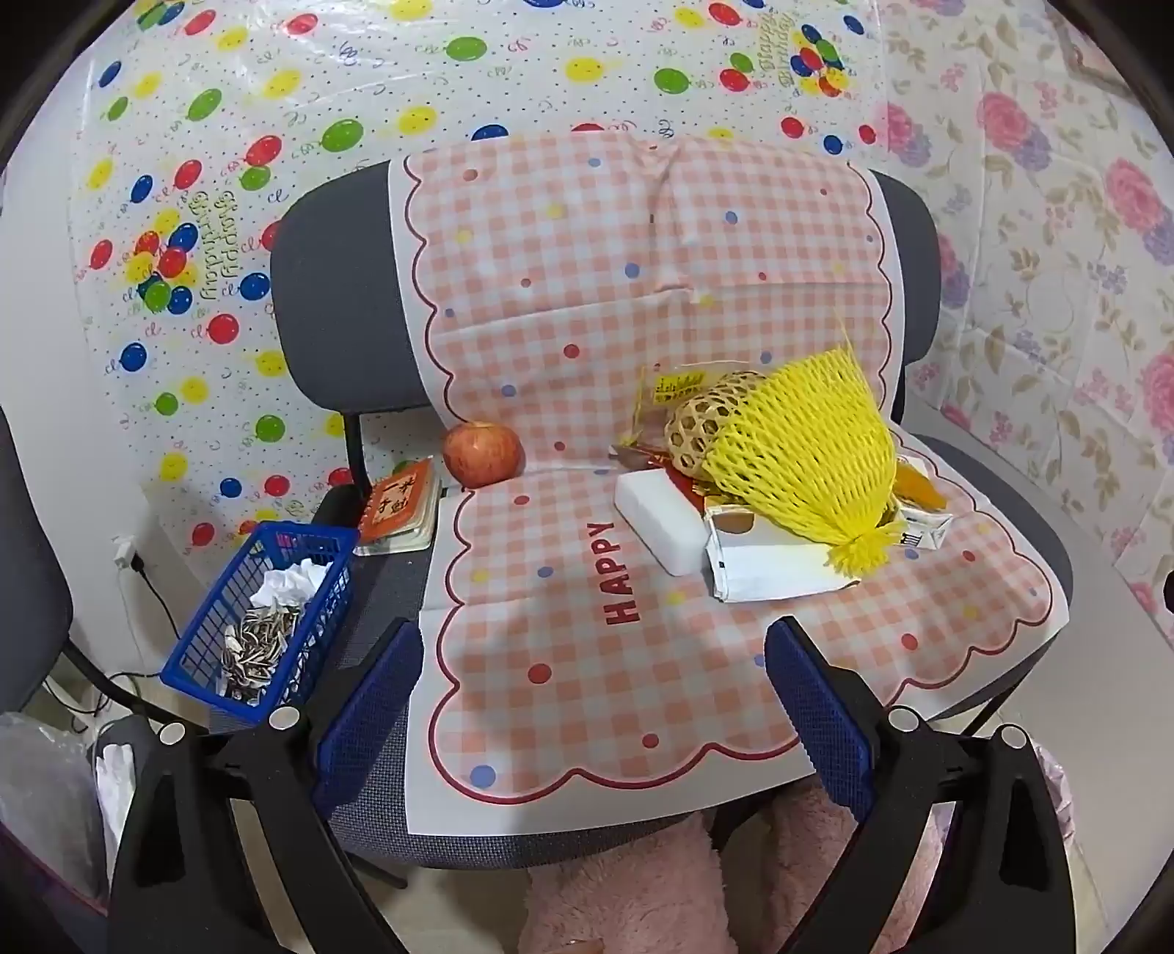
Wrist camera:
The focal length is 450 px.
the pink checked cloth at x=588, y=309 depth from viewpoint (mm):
405
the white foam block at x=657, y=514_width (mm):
47
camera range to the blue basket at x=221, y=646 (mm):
244
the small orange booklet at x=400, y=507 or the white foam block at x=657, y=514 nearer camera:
white foam block
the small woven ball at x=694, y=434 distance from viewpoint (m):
0.344
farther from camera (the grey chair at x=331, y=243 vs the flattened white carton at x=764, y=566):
grey chair
